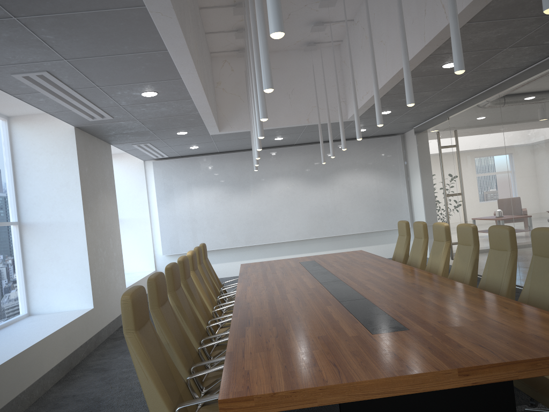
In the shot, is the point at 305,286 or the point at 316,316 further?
the point at 305,286

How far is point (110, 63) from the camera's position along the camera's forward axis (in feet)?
16.0

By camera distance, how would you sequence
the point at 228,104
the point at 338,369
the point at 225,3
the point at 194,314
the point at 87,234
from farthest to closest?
the point at 228,104 → the point at 87,234 → the point at 225,3 → the point at 194,314 → the point at 338,369

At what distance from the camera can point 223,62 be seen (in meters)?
9.51

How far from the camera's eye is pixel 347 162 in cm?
1264

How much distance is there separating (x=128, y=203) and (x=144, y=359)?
9.98 meters

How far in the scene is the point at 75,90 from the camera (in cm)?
565

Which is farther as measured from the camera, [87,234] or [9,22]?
[87,234]

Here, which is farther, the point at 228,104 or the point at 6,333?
the point at 228,104

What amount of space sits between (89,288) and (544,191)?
23.3 ft

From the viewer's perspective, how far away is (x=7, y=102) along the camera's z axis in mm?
6690

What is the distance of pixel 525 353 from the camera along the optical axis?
2607 mm

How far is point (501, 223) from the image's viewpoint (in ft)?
27.3

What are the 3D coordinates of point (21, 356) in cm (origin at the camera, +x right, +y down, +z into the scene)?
(-273, 162, 513)

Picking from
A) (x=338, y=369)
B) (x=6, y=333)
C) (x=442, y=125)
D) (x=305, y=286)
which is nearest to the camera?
(x=338, y=369)

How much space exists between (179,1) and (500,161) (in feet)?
20.3

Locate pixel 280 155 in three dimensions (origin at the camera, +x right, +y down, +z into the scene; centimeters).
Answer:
(16, -134, 1254)

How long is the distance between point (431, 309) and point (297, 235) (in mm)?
8750

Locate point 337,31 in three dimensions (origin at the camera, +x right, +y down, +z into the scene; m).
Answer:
(1.17, -3.23, 8.83)

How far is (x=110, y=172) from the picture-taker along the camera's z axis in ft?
30.5

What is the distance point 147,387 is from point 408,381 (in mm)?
1595

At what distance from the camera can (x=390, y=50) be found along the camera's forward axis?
6.60 metres

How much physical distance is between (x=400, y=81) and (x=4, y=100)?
5605 mm
